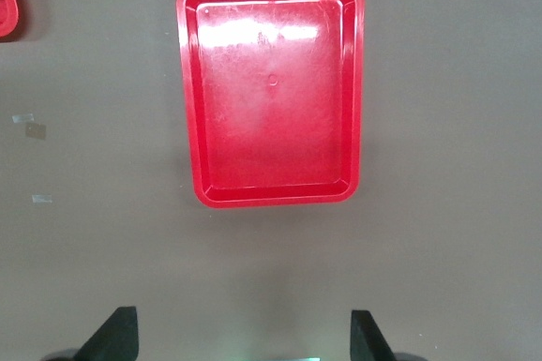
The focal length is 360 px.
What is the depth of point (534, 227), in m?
0.651
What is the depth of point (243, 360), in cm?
70.0
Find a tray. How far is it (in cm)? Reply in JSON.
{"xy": [269, 89], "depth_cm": 56.3}
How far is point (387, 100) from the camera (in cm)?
57.7
